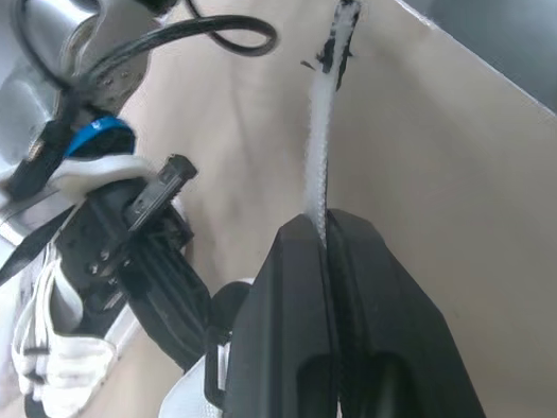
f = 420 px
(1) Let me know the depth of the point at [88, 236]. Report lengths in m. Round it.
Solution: About 0.21 meters from the camera.
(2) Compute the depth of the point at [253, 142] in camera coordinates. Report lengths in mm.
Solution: It's roughly 301 millimeters from the lens.
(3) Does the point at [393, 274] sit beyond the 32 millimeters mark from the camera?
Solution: Yes
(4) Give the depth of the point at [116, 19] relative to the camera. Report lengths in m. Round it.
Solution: Depth: 0.23 meters.
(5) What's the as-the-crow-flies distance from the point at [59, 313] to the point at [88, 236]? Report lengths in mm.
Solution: approx 172 millimeters
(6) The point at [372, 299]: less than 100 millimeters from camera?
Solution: Yes
